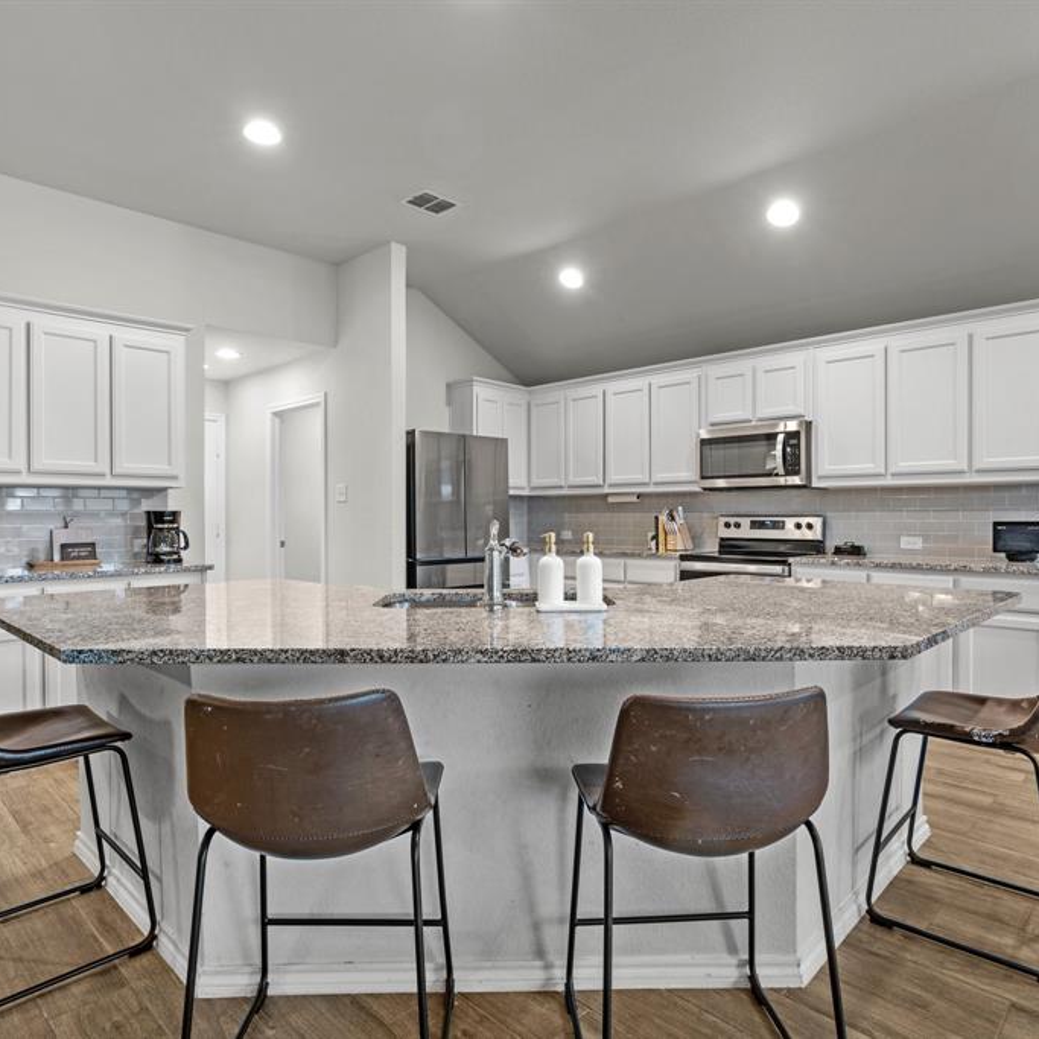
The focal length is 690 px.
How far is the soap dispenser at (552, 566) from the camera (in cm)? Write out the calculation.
Edge pixels: (550, 532), (550, 611)
Physical size ≈ 23.4 cm
Apparent size = 611 - 532 = 79 px
Distance = focal length * physical size / apparent size = 690 * 23.4 / 79 = 204.4 cm
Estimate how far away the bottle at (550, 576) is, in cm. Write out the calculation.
Edge pixels: (550, 532), (550, 611)
Physical size ≈ 23.4 cm
Apparent size = 611 - 532 = 79 px
Distance = focal length * physical size / apparent size = 690 * 23.4 / 79 = 204.4 cm
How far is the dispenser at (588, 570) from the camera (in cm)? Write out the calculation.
Edge pixels: (585, 532), (591, 609)
Physical size ≈ 22.1 cm
Apparent size = sqrt((591 - 585)^2 + (609 - 532)^2) = 77 px
Distance = focal length * physical size / apparent size = 690 * 22.1 / 77 = 198.0 cm
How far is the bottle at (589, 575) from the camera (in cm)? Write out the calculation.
Edge pixels: (585, 532), (591, 610)
Physical size ≈ 22.1 cm
Apparent size = sqrt((591 - 585)^2 + (610 - 532)^2) = 78 px
Distance = focal length * physical size / apparent size = 690 * 22.1 / 78 = 195.5 cm
